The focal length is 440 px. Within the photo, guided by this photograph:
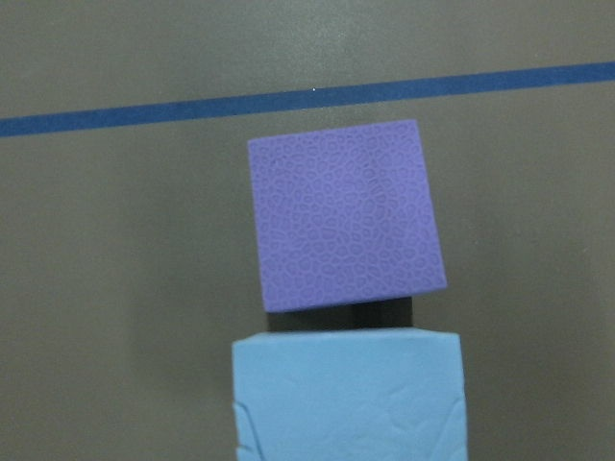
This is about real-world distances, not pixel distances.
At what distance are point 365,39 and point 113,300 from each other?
0.176 metres

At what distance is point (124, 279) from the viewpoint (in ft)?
0.677

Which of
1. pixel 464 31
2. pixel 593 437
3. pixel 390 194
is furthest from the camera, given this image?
pixel 464 31

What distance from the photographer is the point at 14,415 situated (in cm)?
19.7

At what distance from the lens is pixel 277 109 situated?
219 mm

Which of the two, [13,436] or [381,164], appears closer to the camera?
[381,164]

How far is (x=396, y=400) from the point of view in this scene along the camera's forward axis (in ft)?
0.410

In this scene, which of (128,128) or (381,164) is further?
(128,128)

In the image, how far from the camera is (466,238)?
206 mm

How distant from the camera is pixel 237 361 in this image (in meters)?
0.128

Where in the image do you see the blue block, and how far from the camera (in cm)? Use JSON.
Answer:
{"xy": [348, 393], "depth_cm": 12.6}

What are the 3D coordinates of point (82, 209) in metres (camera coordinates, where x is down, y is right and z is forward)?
(-0.009, -0.108, 0.213)

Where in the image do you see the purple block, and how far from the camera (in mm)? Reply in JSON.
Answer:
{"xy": [340, 216], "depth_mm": 149}

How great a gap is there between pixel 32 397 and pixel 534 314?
0.229m

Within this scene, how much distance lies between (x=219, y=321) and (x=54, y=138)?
123 millimetres

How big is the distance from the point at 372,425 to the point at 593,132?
0.180 metres

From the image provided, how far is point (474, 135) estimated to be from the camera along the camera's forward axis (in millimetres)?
214

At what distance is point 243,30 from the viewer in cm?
22.6

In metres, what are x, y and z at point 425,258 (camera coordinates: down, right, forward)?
(0.010, 0.039, 0.145)
